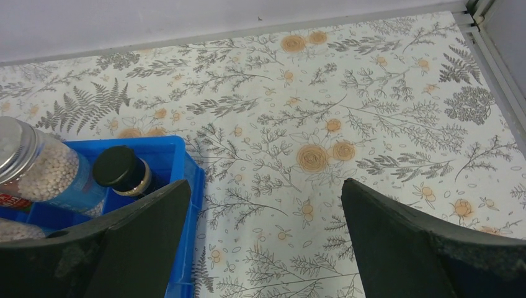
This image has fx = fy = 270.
What is the distance that the fingertips are from the jar seen at (44, 170) (cm)? Reply in plain English. Answer: The distance from the fingertips to the jar seen at (44, 170) is 20.7cm.
What is the distance that the fingertips are from the black cap (cm)? Reply in plain English. Answer: The distance from the fingertips to the black cap is 15.8cm.
